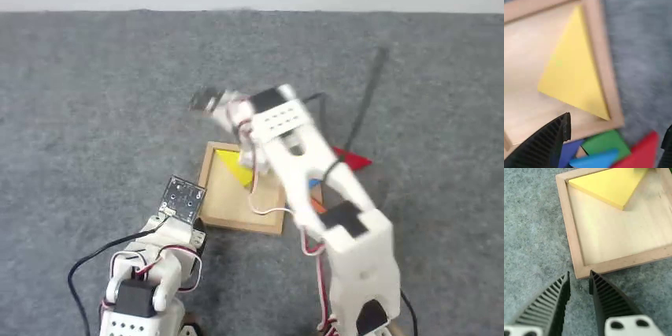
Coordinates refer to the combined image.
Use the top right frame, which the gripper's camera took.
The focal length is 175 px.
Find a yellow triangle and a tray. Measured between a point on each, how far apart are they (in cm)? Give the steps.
Yellow triangle: at (573, 72), depth ~ 14.8 cm
Tray: at (598, 57), depth ~ 14.1 cm
Gap in the image plane ~ 2.4 cm
Depth gap = 14.8 - 14.1 = 0.7 cm
Total distance = sqrt(gap in the image plane**2 + depth gap**2) = sqrt(2.4**2 + 0.7**2) = 2.5 cm
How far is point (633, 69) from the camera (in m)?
0.152
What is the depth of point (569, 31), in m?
0.136
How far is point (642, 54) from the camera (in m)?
0.148
